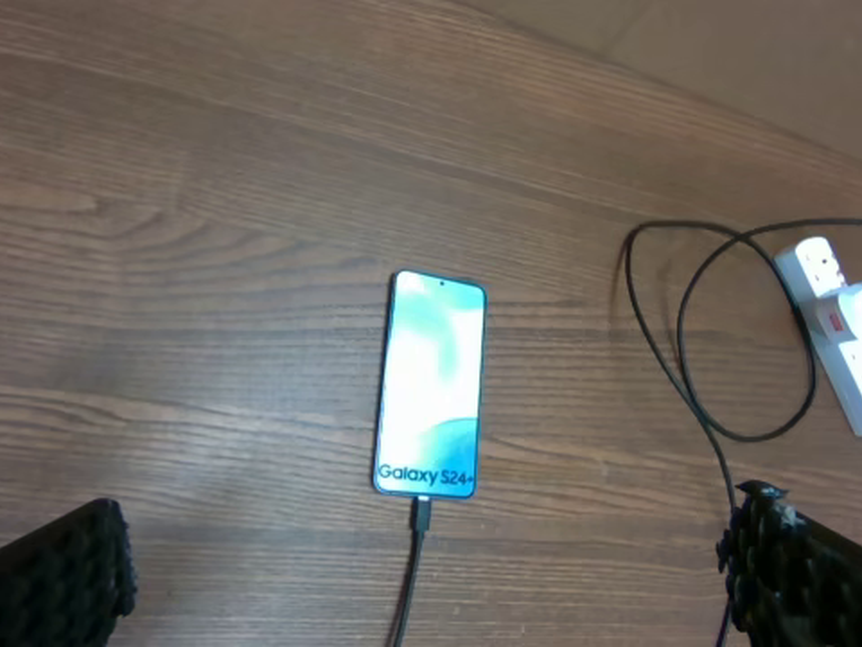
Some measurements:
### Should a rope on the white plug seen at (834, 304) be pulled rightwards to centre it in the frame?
No.

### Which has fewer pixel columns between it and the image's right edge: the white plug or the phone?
The white plug.

